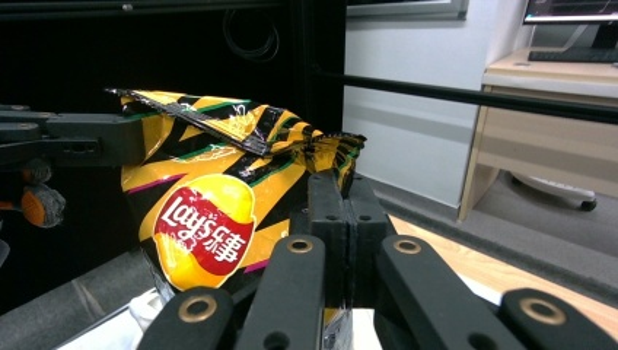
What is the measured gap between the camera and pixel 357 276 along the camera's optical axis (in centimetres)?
7.9

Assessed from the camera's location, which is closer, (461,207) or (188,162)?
(188,162)

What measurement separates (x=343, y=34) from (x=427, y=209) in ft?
3.171

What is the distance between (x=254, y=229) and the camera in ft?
0.511

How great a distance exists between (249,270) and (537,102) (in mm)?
1075

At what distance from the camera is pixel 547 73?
112.8cm

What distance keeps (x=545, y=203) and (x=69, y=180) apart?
7.117 ft

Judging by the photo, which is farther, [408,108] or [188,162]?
[408,108]

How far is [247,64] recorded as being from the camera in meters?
1.425

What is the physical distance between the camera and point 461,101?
106.5cm

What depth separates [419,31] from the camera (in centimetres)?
135.3

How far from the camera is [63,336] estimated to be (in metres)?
1.060

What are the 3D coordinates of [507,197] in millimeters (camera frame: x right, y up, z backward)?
(1096, -125, -1728)

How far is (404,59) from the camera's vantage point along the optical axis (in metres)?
1.443

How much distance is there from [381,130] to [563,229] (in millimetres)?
969

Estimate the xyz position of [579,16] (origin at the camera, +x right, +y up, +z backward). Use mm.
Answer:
(1123, 655, -1305)

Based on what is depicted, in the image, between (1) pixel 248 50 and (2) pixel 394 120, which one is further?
(2) pixel 394 120

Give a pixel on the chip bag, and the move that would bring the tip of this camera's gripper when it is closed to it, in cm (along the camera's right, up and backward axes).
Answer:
(207, 219), offset (-5.8, -1.6, -4.4)
